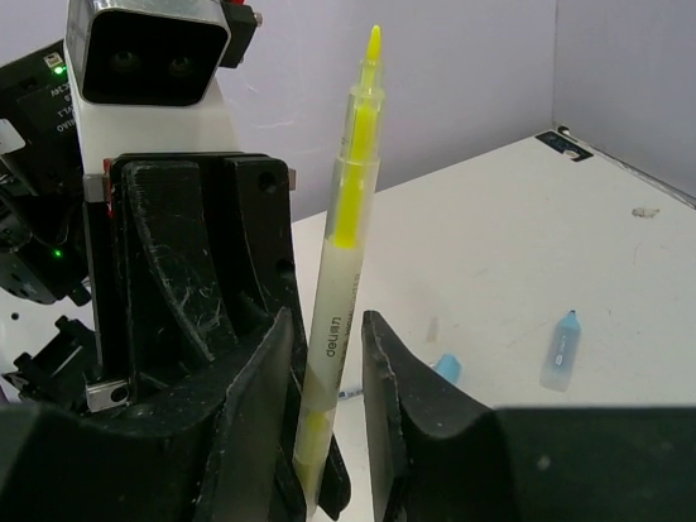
For this image, is pixel (63,114) less than 32 cm away from the camera? yes
Which one is farther, camera-wise: pixel (494,194) or pixel (157,341)? Answer in a sentence. Pixel (494,194) is more distant.
Checking: how far is pixel (399,42) from my camera right now? Report lengths in cm. Tell me briefly. Approximately 73.5 cm.
For this image, determine the depth of pixel (326,300). Report lengths in cm. Tell me briefly. 12.0 cm or so.
Report the point-to-point distance between pixel (494,194) and pixel (632,132). Report lengths in cm. Answer in a sentence. It comes to 22.0 cm.
What's the distance between pixel (473,201) and pixel (326,300)? Report lengths in cm. Answer in a sentence. It comes to 65.4 cm.
What's the distance from my viewpoint to pixel (473,201)? Report lengths in cm. Answer in a sentence. It's roughly 73.8 cm from the lens.
